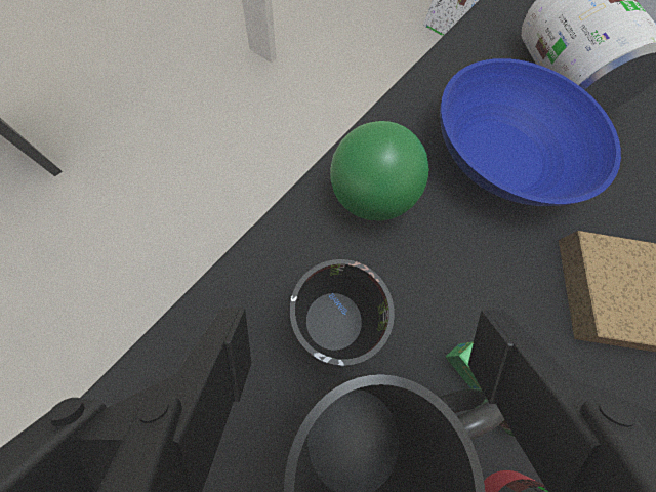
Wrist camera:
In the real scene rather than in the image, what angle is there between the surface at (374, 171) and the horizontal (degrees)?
37°

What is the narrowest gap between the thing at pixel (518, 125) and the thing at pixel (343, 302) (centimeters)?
11 centimetres

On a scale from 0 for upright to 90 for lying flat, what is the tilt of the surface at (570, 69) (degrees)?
4°

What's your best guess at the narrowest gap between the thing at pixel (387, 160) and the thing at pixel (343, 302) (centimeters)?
4 centimetres

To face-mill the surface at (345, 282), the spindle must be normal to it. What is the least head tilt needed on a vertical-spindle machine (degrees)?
80°

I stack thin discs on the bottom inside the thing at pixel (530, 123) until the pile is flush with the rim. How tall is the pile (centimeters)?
4 centimetres

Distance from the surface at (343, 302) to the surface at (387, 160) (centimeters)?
10 centimetres

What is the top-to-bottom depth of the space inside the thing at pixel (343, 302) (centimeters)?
4 centimetres

